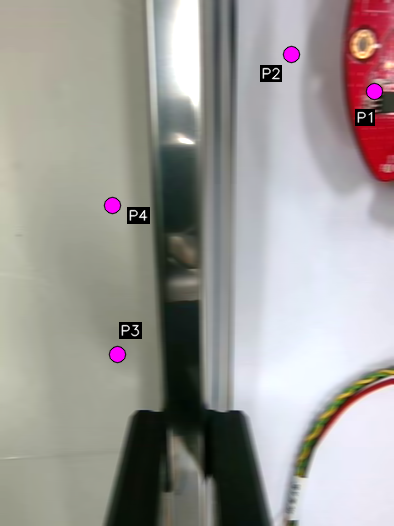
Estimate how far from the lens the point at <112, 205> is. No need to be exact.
I'd estimate 99 millimeters.
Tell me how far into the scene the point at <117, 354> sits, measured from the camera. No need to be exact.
It's about 115 millimeters away.
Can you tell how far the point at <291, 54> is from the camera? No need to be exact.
About 89 millimeters from the camera.
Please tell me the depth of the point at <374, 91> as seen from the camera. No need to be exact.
80 millimeters.
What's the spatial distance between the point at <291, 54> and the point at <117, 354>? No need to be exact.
108 millimeters or so.
